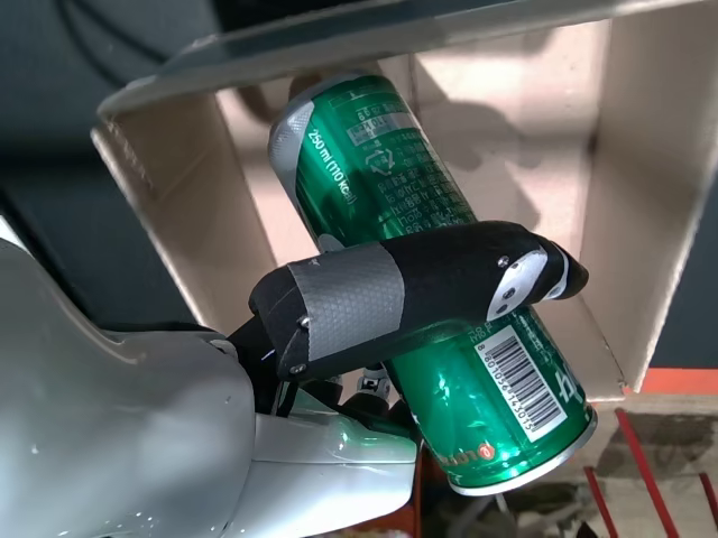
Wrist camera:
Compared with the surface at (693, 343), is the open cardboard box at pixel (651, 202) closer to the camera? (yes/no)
Yes
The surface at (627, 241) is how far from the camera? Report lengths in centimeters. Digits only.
22.7
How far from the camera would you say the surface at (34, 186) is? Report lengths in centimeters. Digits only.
30.3
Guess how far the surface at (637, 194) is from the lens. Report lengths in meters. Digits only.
0.212
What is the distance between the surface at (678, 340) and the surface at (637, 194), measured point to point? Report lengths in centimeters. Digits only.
20.7
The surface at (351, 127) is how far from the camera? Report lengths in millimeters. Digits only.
157
